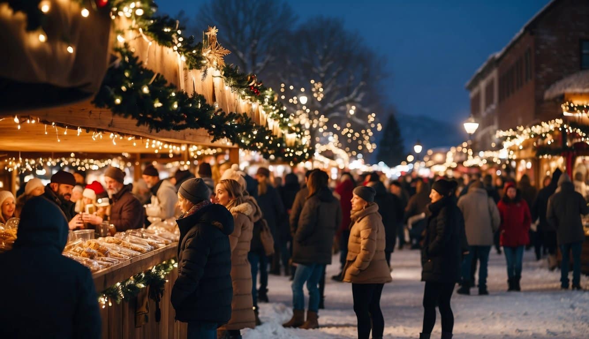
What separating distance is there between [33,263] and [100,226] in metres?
5.18

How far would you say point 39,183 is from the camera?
10.4 meters

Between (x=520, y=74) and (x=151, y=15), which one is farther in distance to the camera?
(x=520, y=74)

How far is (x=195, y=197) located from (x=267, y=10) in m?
38.9

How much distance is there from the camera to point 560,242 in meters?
13.4

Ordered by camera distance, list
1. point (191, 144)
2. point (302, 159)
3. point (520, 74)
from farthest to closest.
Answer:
point (520, 74) → point (302, 159) → point (191, 144)

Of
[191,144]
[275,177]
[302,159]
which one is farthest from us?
[275,177]

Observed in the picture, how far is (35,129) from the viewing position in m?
7.66

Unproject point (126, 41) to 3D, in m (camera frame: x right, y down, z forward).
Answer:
(-1.05, -0.80, 4.70)

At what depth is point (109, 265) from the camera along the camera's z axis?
20.3 feet

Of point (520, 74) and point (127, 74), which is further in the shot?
point (520, 74)

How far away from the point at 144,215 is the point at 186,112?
16.9ft

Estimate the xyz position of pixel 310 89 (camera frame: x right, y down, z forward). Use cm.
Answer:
(102, -503, 4775)

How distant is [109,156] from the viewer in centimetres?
1577

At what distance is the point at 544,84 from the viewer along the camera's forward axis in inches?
1378

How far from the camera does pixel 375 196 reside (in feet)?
43.6

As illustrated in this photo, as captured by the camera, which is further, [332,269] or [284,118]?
[332,269]

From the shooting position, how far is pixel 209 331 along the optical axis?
6312 millimetres

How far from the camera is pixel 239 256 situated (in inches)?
326

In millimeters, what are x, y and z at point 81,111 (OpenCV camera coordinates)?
(-1731, -468, 6145)

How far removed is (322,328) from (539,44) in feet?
92.5

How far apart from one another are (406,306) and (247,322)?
439 centimetres

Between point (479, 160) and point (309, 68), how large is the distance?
1278cm
